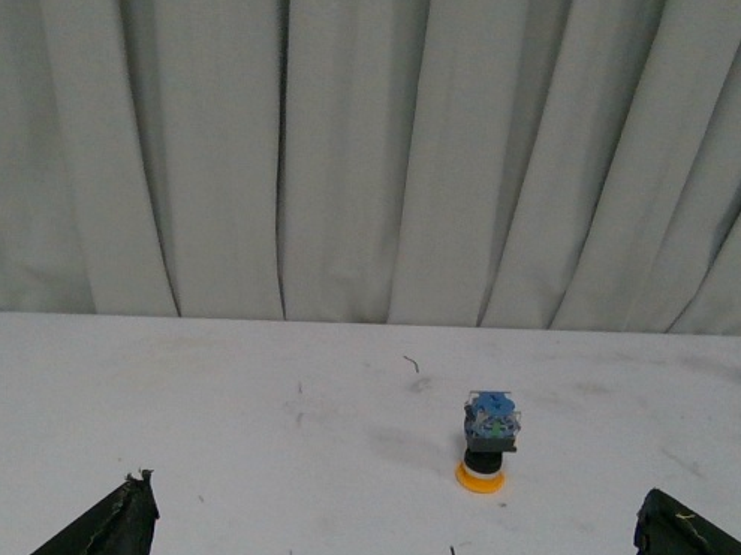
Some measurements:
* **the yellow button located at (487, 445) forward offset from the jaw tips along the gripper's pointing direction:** 27.5 cm
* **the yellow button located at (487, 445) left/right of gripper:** right
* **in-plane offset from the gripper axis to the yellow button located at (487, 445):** 10.5 cm to the right and 20.8 cm down
